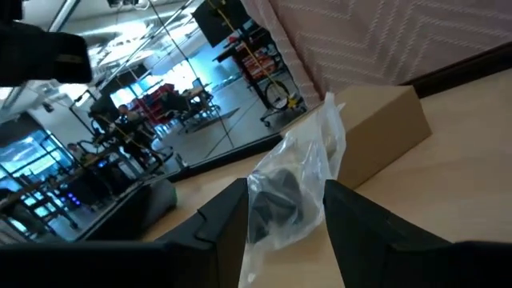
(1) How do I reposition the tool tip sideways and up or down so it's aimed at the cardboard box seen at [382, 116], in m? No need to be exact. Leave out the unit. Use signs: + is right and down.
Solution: [0.10, 0.00]
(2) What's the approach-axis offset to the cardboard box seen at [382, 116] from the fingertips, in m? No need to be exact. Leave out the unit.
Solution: 0.12
